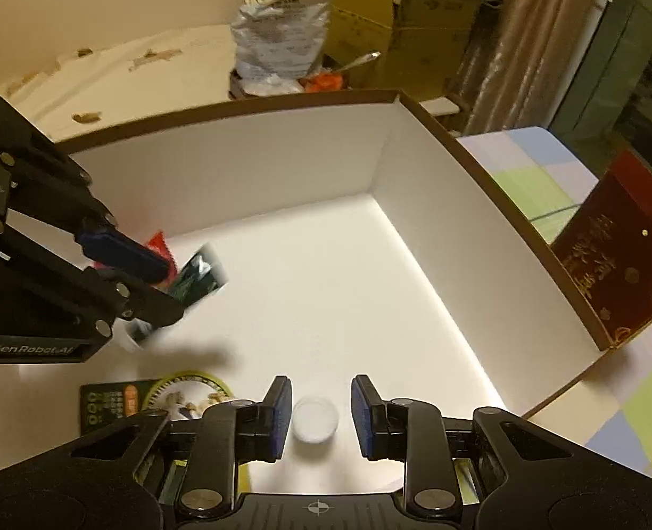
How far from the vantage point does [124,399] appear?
0.712ft

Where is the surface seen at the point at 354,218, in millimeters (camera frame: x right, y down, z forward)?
(24, -40, 338)

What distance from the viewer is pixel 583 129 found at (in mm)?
2012

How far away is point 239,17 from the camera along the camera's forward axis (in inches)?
32.34

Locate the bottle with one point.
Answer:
(315, 419)

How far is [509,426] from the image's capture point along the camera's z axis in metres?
0.077

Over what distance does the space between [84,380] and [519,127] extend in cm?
156.7

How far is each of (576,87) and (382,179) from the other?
6.758 feet

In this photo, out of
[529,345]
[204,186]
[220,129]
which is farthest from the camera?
[204,186]

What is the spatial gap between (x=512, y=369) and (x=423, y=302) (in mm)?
87

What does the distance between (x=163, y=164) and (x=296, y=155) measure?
3.88 inches

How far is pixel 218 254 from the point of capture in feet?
0.970

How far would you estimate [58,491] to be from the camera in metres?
0.047

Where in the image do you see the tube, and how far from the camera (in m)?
(202, 272), 0.184 m

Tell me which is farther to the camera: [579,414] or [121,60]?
[121,60]

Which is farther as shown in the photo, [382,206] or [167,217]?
[382,206]

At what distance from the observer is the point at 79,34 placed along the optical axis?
3.304ft

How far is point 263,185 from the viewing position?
11.80 inches

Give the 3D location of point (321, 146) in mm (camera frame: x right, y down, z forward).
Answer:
(-3, -90, 294)
